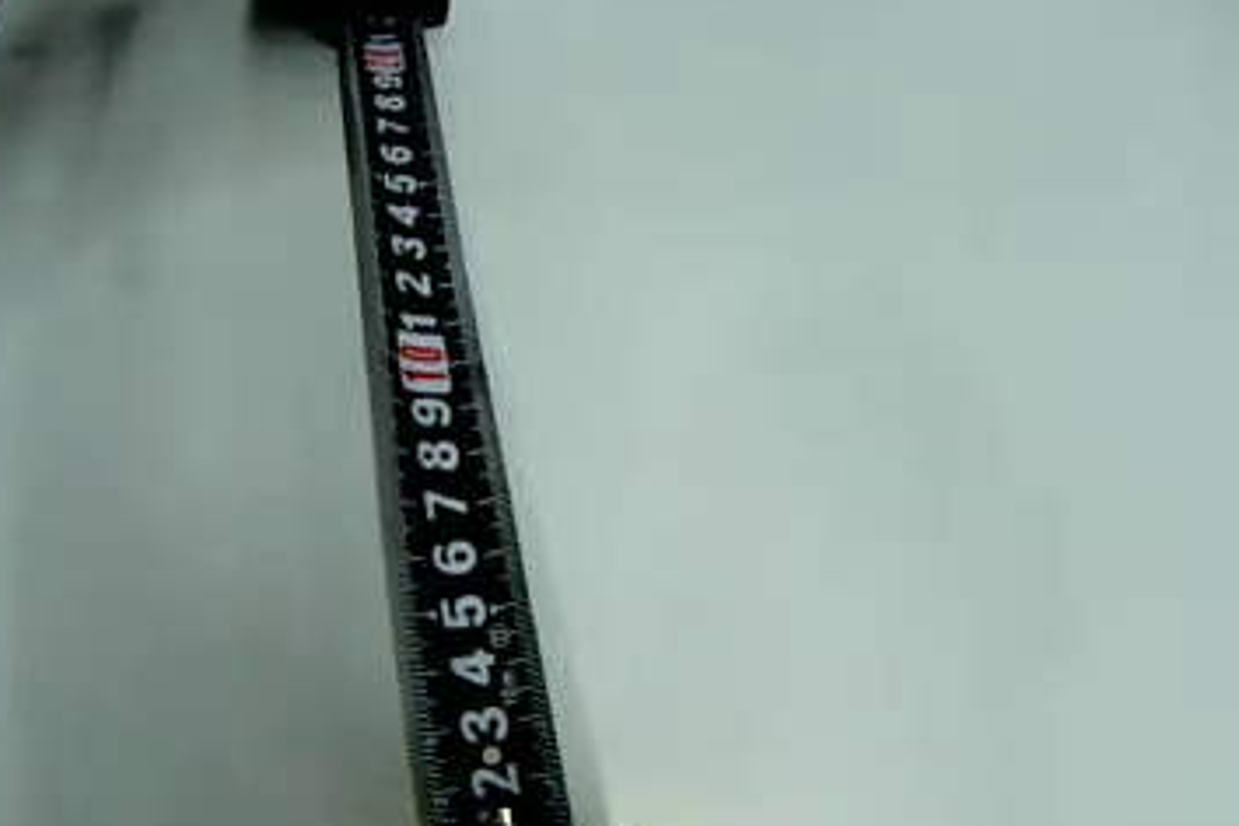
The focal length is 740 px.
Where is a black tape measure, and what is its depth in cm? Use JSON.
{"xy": [477, 694], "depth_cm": 11.6}
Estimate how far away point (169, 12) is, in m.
0.210
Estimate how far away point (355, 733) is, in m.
0.135
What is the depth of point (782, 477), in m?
0.146
